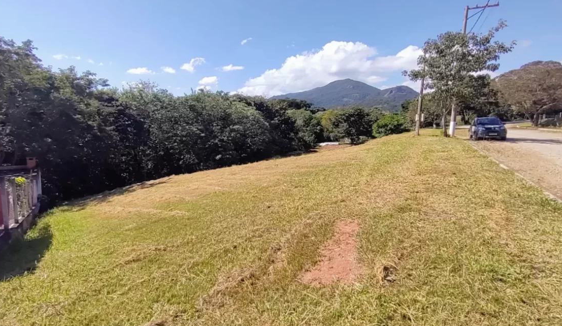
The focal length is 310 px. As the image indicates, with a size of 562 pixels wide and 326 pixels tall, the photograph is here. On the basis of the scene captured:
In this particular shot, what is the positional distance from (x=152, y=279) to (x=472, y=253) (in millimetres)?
3021

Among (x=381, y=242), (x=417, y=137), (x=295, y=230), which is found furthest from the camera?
(x=417, y=137)

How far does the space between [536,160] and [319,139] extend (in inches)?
954

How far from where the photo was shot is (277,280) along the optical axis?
277 centimetres

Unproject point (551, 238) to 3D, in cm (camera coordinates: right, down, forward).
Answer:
(264, 74, 312)

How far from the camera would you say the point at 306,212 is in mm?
4661

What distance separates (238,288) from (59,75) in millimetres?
13281

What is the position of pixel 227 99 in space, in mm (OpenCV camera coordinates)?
(-3486, -4116, 19751)

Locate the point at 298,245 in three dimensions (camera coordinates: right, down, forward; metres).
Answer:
(0.19, 0.93, 3.45)

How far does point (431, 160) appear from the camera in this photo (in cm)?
765

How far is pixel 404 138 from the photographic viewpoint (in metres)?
16.1

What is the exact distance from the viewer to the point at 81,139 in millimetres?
12663

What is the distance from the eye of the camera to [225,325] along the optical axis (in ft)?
7.27

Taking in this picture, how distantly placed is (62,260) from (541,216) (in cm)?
578

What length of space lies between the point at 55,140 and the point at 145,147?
560 centimetres

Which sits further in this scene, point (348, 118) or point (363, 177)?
point (348, 118)

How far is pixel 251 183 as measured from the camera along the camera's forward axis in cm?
798

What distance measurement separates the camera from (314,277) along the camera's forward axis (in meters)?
2.79

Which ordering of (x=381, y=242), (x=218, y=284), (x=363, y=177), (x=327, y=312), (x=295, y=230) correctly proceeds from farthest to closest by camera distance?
(x=363, y=177), (x=295, y=230), (x=381, y=242), (x=218, y=284), (x=327, y=312)

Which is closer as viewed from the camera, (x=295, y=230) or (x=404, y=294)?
(x=404, y=294)

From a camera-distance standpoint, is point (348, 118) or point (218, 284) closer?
point (218, 284)

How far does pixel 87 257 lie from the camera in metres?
3.69

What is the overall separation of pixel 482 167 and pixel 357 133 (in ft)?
67.6
